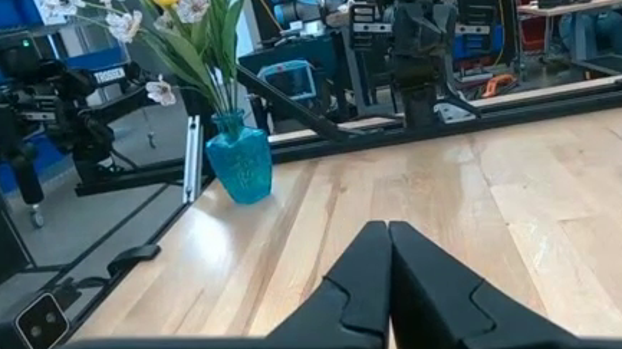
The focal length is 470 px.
For the log: distance between the point at (329, 9) and the blue vase at (240, 163)? (in cm) About 268.1 centimetres.
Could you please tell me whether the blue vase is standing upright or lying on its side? The blue vase is standing upright.
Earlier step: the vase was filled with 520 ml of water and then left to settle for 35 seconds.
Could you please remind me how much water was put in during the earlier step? 520 ml
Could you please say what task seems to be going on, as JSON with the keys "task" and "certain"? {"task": "possibly handling the vase or its flowers on the wooden table", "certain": false}
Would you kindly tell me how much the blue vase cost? The photo can't show its price.
Tell me the distance from the viewpoint to the point at (430, 286). (in cm) About 7.2 centimetres.
